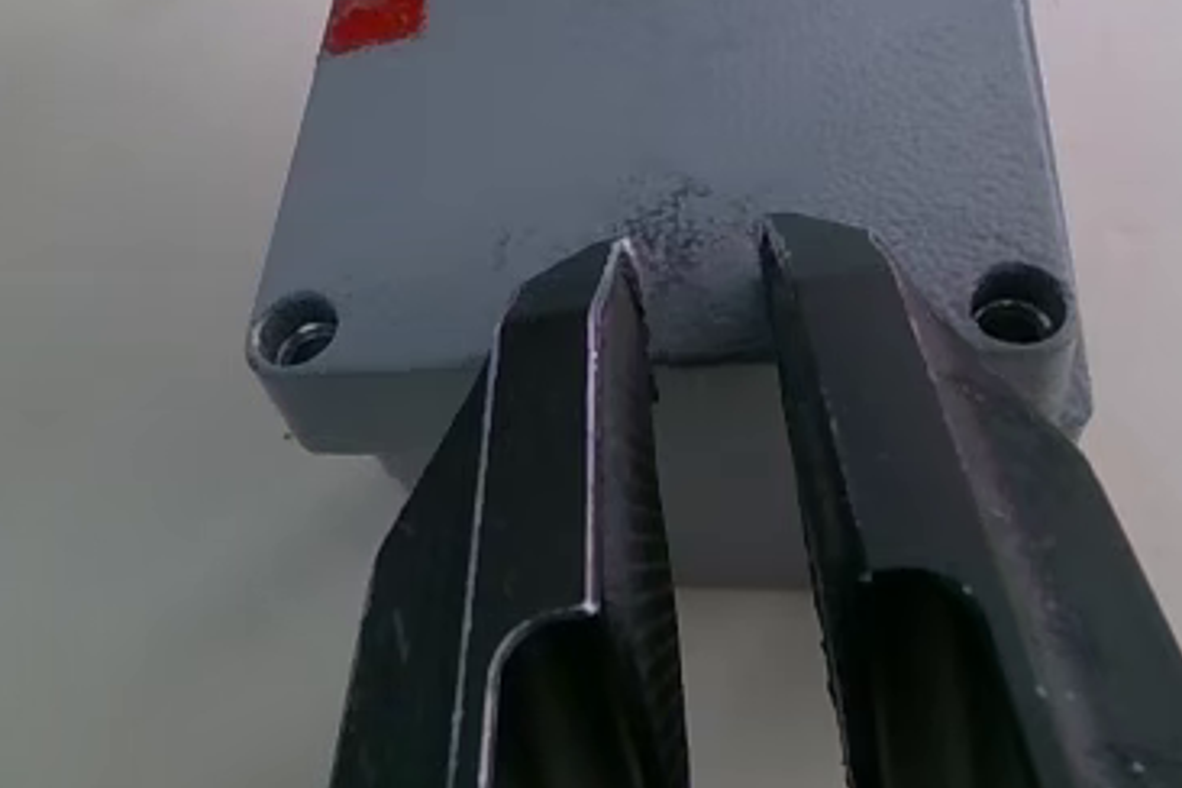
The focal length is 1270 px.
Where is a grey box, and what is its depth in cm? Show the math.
Location: (670, 24)
Endpoints: (277, 235), (1049, 166)
Apparent size = sqrt((1049 - 277)**2 + (235 - 166)**2) = 775 px
Physical size ~ 6.8 cm
Depth = focal length * physical size / apparent size = 1270 * 6.8 / 775 = 11.1 cm
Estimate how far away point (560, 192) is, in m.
0.116
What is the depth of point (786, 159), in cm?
11.1
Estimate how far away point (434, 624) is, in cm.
6.6
